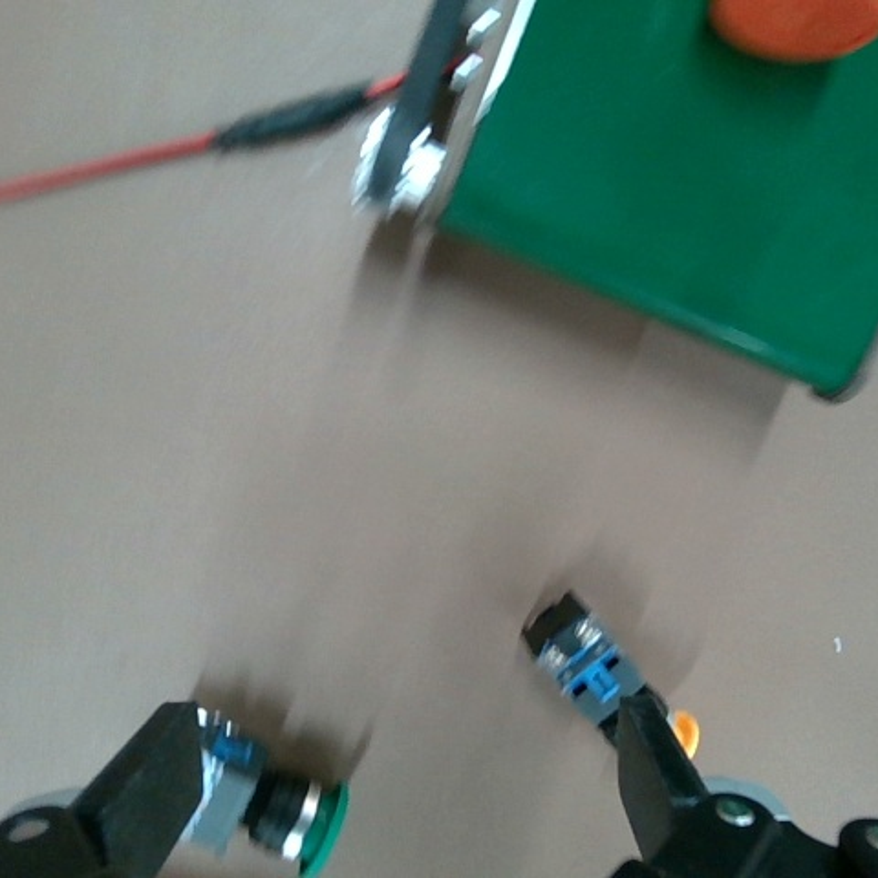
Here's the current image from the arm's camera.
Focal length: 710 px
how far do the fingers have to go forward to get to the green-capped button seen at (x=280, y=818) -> about 10.2 centimetres
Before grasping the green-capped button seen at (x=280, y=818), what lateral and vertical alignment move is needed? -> 6.0 centimetres left, then 9.2 centimetres down
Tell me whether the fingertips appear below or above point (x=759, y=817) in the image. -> above
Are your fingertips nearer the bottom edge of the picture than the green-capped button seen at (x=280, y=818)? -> no
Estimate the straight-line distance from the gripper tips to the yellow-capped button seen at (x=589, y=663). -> about 12.8 centimetres
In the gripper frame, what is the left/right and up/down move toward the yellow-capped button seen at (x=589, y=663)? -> 6.1 centimetres right, then 3.1 centimetres down
